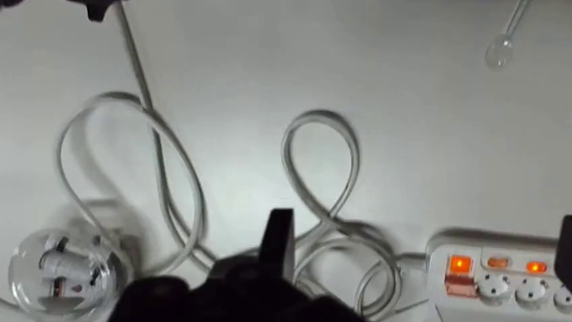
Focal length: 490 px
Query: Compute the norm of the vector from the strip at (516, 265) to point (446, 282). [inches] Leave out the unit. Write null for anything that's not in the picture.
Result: 3.1
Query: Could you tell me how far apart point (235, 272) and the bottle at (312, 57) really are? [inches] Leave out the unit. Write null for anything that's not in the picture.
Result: null
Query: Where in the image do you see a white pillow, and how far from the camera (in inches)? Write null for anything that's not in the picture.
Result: null
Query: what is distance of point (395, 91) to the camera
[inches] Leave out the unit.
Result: 21.6
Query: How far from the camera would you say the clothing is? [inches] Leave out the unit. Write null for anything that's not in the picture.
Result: null
